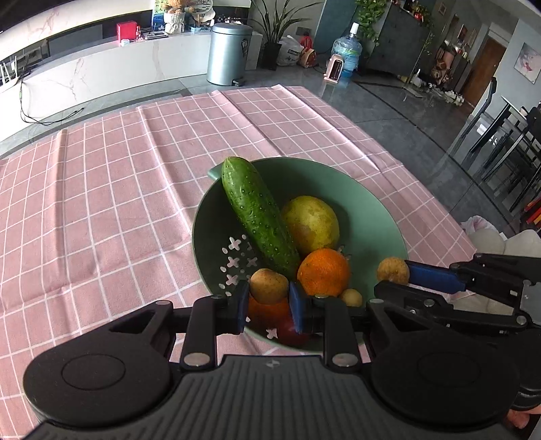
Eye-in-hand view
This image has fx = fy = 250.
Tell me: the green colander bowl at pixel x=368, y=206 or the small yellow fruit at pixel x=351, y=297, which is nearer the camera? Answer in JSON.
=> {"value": "small yellow fruit"}
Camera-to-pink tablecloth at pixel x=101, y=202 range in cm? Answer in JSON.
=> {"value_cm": 27.1}
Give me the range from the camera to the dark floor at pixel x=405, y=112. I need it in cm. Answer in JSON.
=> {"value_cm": 191.9}
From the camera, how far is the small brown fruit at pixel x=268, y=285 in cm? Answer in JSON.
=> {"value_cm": 14.4}
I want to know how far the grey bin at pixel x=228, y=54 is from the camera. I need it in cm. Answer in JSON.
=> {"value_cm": 122.7}
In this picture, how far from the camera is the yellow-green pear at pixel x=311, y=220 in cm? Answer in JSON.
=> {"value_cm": 24.6}
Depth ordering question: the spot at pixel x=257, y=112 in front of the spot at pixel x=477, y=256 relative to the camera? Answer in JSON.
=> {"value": false}
